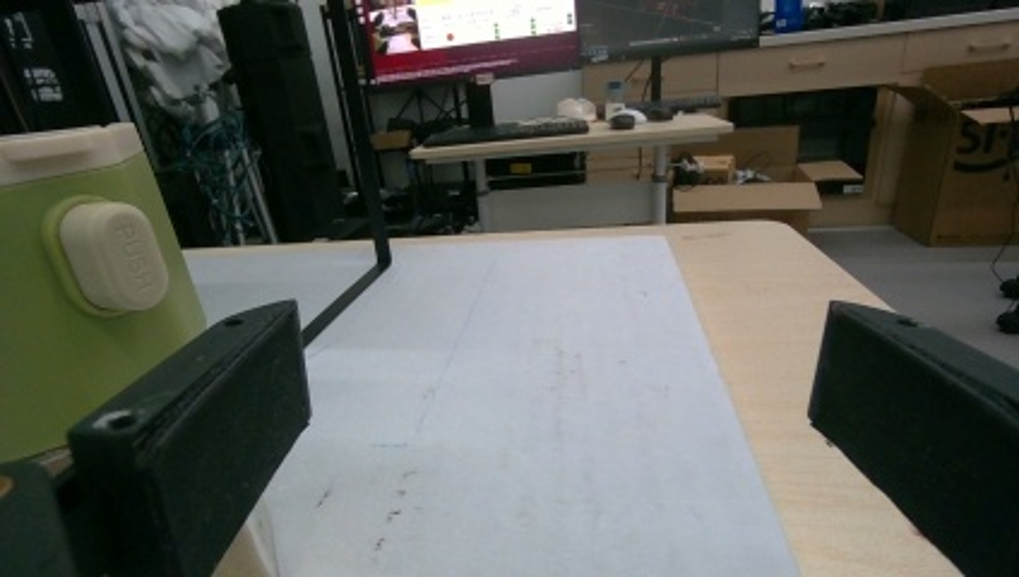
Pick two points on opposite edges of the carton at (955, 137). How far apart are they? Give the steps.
True size ~ 67.3 cm
Opposite edges: (953, 244), (957, 66)
Apparent size = sqrt((957 - 953)**2 + (244 - 66)**2) = 178 px
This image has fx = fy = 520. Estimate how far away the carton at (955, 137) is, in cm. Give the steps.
Depth = focal length * true size / apparent size = 520 * 67.3 / 178 = 196.6 cm
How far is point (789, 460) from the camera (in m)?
0.20
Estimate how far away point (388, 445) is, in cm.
20.0
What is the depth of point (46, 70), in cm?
181.6
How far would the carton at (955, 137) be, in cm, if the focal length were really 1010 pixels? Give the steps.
Depth = focal length * true size / apparent size = 1010 * 67.3 / 178 = 381.9 cm
